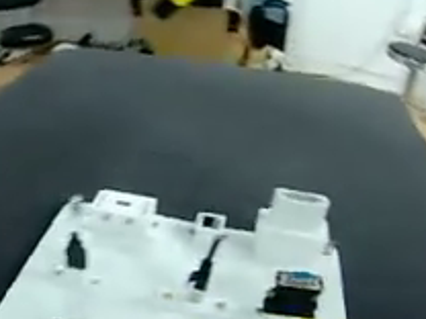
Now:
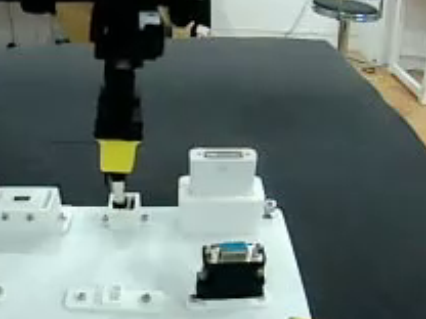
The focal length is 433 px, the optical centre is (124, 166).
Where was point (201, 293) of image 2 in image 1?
[266, 308]
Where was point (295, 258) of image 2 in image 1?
[343, 290]
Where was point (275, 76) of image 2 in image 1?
[346, 124]
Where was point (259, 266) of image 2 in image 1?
[316, 294]
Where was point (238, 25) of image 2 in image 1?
[311, 54]
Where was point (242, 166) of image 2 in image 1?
[315, 210]
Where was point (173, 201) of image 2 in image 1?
[251, 227]
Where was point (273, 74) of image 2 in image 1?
[345, 122]
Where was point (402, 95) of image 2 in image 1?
out of view
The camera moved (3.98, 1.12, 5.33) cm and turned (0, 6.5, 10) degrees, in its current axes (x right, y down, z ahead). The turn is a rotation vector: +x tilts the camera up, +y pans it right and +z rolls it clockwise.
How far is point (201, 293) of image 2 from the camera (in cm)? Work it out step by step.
Match in image 1: (266, 308)
Lens distortion: too large to triangulate
Depth ≈ 23.9 cm
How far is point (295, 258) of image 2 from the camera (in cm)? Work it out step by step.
Match in image 1: (343, 290)
Lens distortion: too large to triangulate
Depth ≈ 27.8 cm
